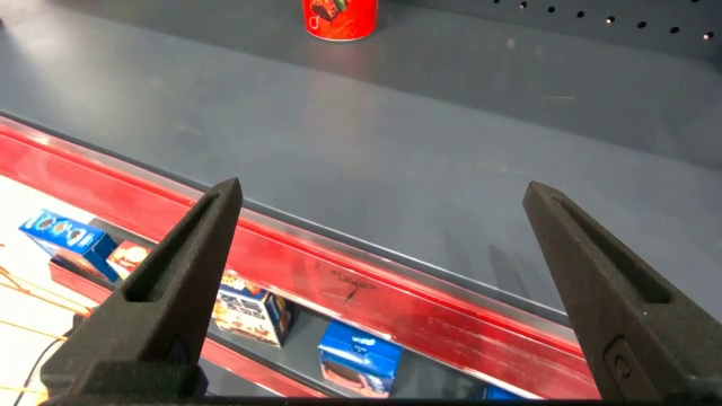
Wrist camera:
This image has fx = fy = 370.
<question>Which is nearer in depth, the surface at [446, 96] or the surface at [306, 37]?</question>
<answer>The surface at [446, 96].</answer>
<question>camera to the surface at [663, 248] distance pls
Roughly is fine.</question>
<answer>17 cm.</answer>
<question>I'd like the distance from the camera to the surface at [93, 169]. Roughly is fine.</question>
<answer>21 cm.</answer>
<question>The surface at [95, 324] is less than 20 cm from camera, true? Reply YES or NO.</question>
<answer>YES.</answer>
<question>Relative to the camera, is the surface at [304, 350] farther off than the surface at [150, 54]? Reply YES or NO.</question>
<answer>YES.</answer>
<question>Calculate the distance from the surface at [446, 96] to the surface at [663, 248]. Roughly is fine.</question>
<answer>14 cm.</answer>
